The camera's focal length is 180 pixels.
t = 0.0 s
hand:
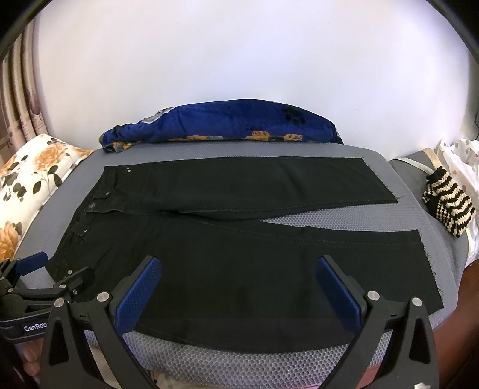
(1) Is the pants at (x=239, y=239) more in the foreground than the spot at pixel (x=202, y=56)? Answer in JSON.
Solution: {"estimate": true}
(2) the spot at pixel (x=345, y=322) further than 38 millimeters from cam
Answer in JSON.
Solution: {"estimate": true}
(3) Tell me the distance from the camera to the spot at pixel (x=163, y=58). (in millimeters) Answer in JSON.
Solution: {"estimate_mm": 425}
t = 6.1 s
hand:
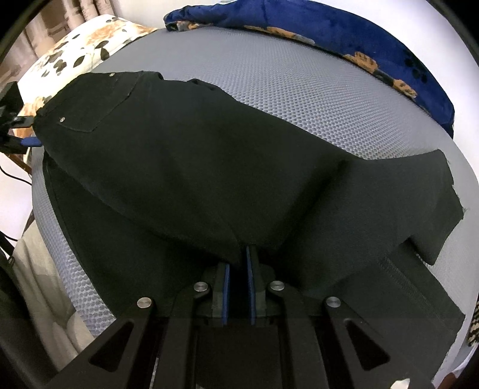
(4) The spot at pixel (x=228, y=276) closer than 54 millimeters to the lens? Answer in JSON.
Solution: {"estimate": false}
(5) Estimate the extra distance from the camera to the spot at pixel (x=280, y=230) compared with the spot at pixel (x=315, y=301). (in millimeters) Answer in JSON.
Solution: {"estimate_mm": 52}
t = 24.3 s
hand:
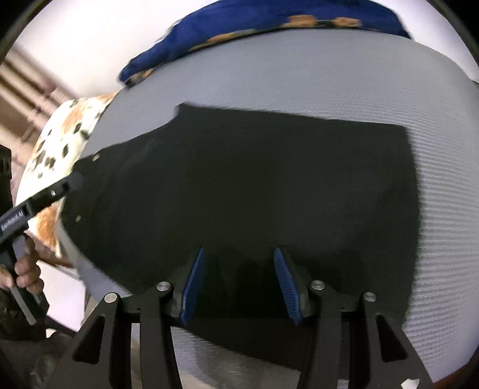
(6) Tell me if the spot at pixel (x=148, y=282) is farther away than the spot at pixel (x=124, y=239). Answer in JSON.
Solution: {"estimate": false}
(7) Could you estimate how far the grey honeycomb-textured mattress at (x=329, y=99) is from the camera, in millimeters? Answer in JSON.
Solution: {"estimate_mm": 154}
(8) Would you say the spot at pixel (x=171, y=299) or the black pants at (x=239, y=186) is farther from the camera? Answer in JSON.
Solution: {"estimate": "black pants at (x=239, y=186)"}
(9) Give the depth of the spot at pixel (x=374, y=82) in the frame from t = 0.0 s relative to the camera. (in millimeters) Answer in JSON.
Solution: {"estimate_mm": 402}
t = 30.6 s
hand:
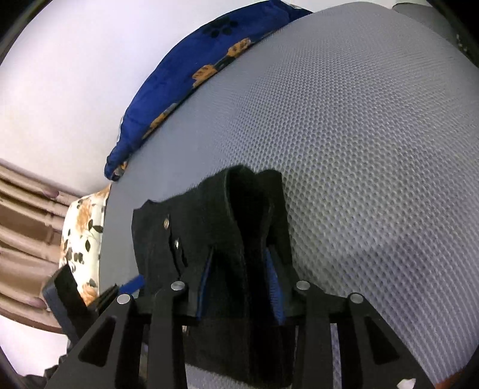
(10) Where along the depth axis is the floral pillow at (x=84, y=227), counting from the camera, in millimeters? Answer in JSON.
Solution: {"estimate_mm": 611}
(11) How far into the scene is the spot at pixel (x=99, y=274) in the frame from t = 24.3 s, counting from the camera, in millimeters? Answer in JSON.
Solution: {"estimate_mm": 182}
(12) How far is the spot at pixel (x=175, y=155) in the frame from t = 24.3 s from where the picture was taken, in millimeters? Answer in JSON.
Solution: {"estimate_mm": 191}
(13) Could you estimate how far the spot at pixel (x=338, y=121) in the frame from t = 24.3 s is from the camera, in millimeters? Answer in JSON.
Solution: {"estimate_mm": 140}
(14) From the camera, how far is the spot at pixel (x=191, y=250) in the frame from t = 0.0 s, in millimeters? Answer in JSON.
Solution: {"estimate_mm": 259}
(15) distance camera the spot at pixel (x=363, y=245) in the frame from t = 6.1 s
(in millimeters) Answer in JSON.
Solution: {"estimate_mm": 98}
